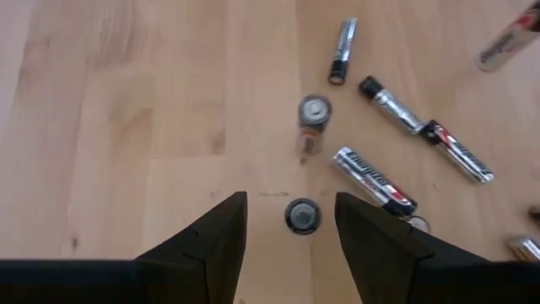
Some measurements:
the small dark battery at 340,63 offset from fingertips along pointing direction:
0.070 metres.
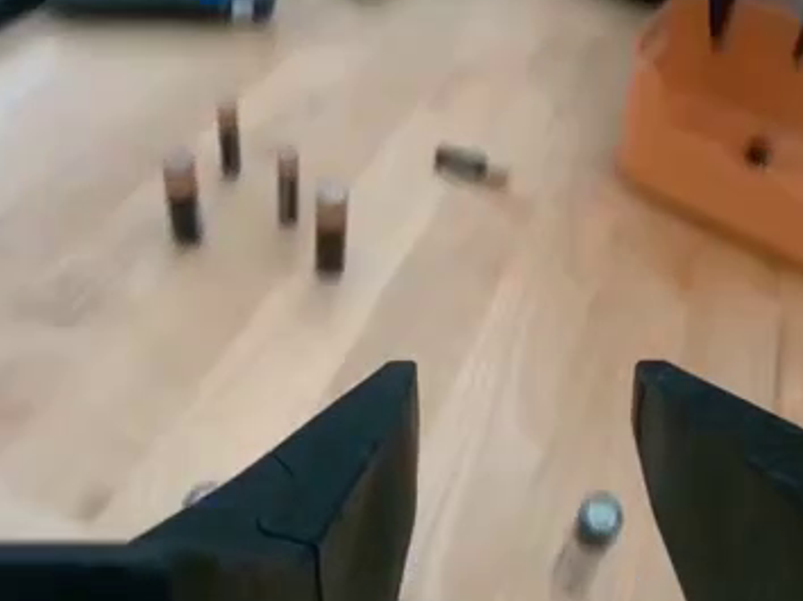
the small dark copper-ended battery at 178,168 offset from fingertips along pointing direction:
0.215 metres.
